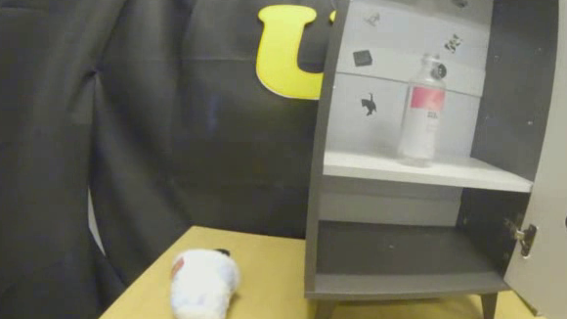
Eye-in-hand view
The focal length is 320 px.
- Estimate, in the real 3D scene, the distance from the bottle located at (423, 111) to the cabinet located at (407, 249).
- 12.9 inches
- If you measured from the camera, would point (211, 302) or point (379, 149) be closer?
- Point (211, 302)
- What distance is the bottle located at (423, 111) from the camera at?
- 17.0 inches
